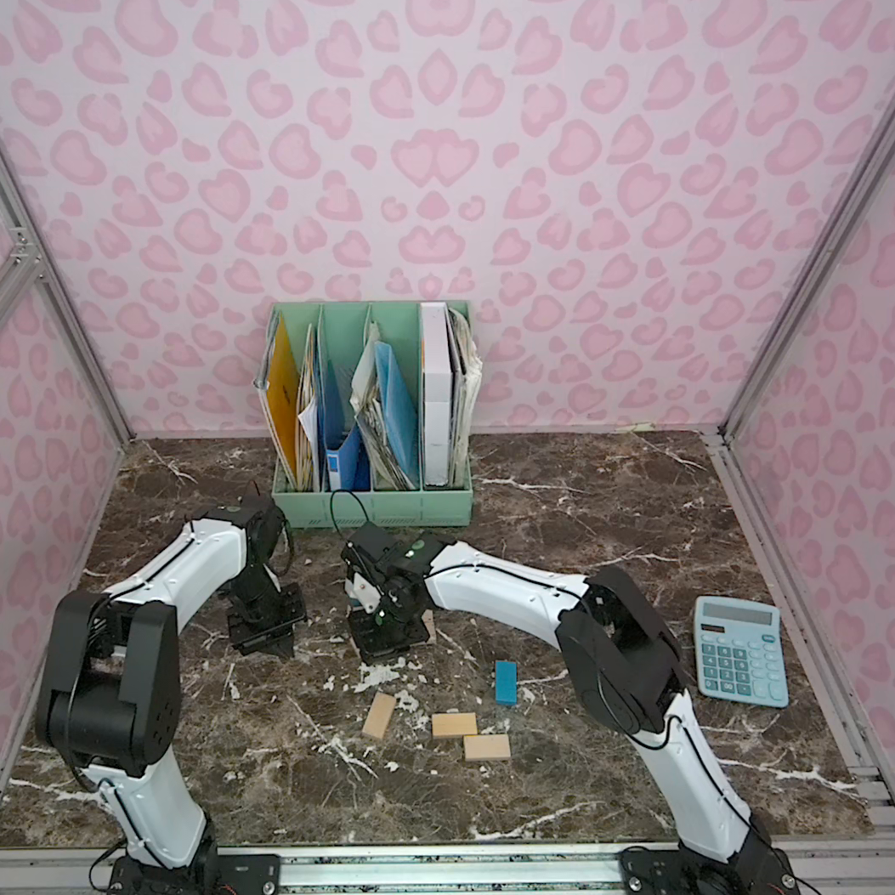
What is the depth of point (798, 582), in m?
1.07
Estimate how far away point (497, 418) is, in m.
1.25
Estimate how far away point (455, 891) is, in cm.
75.9
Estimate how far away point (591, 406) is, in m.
1.24
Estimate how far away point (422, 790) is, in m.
0.82
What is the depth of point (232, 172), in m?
0.91
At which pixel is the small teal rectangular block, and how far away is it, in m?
(507, 674), 0.915 m
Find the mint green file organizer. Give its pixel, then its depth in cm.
(372, 401), 95.9 cm
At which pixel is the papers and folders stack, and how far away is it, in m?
(352, 410), 0.960 m
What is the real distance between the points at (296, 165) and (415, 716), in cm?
79.4
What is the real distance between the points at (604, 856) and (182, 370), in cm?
100.3
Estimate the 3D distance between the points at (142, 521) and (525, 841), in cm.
78.6
